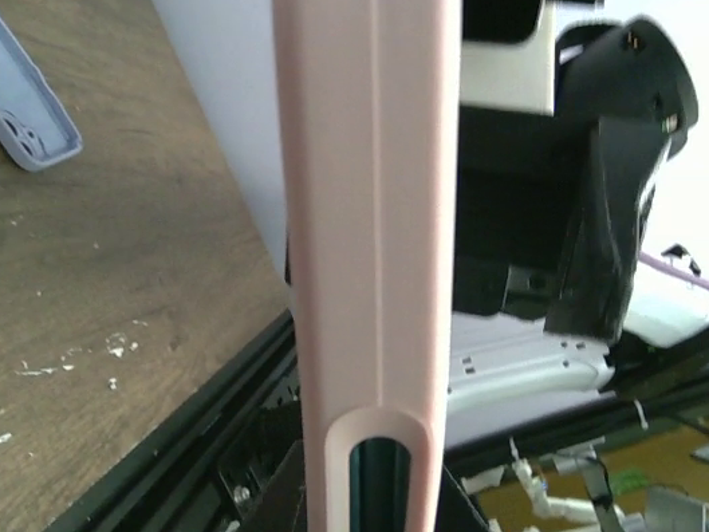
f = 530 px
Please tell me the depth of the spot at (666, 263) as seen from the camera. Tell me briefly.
Approximately 0.391 m.
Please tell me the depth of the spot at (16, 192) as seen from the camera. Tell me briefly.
Approximately 0.354 m.
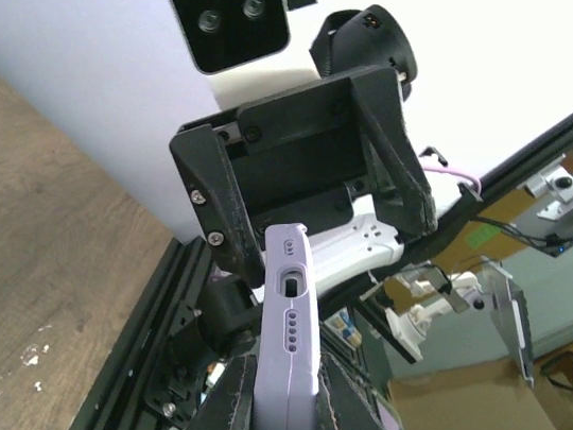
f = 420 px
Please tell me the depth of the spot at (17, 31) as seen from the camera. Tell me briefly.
Approximately 0.680 m.
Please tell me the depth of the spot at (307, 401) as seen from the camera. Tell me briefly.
Approximately 0.068 m.
